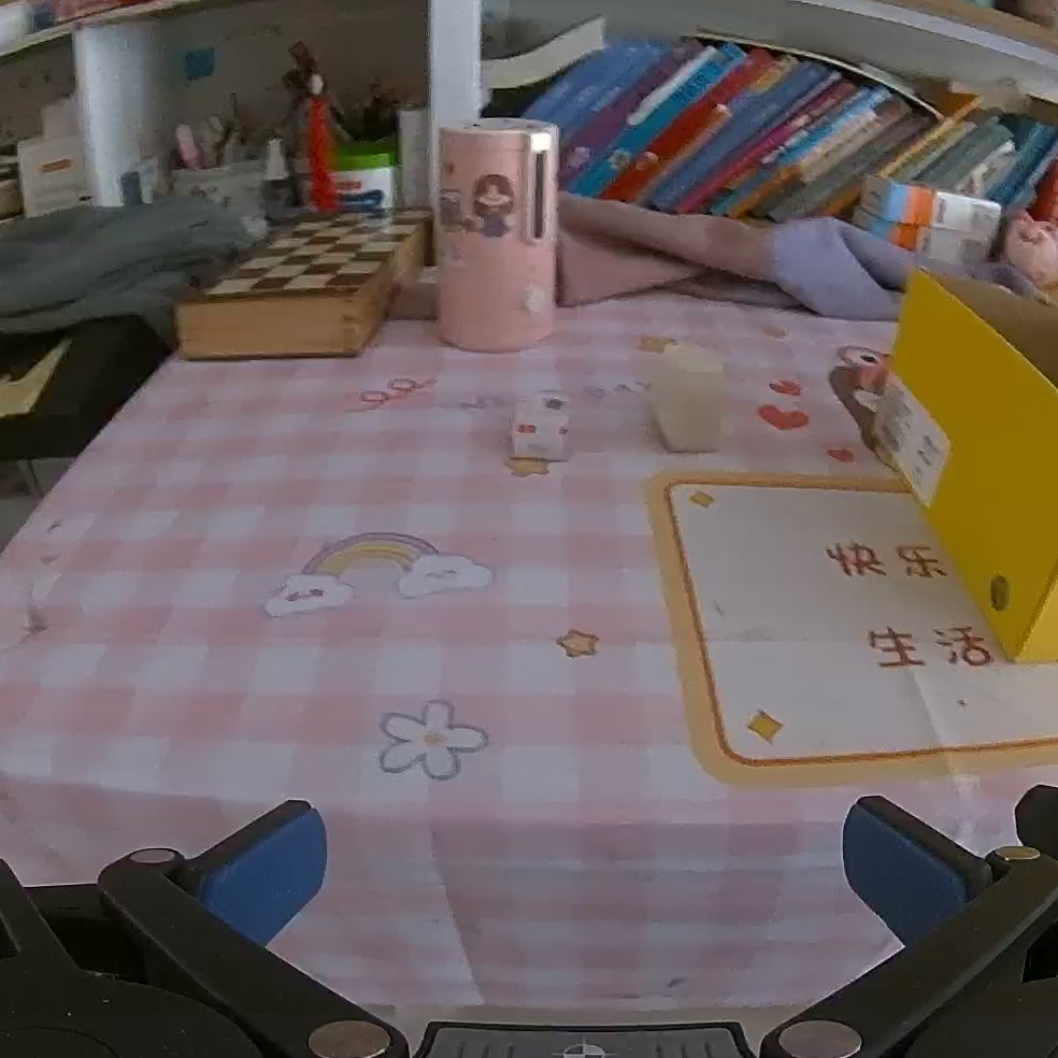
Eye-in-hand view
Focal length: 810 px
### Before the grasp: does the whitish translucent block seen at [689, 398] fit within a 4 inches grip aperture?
yep

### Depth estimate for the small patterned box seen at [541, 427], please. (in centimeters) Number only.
45.0

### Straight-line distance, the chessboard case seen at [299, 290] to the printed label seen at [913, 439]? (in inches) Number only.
17.2

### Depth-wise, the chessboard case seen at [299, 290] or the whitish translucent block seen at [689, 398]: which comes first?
whitish translucent block

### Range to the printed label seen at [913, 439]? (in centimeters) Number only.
44.5

